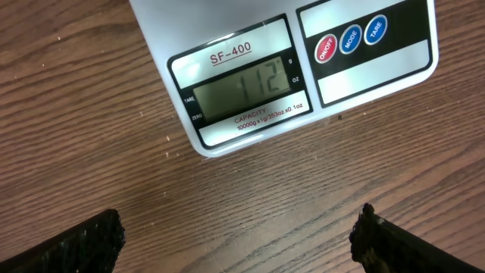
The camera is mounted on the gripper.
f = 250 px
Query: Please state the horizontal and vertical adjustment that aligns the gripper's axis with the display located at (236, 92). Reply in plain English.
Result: The offset is 3mm left and 34mm up.
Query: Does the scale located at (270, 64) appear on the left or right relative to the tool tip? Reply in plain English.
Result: Hmm, right.
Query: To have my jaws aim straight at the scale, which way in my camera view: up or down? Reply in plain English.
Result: Up, toward the scale.
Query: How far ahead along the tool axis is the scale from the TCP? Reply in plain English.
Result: About 68mm.
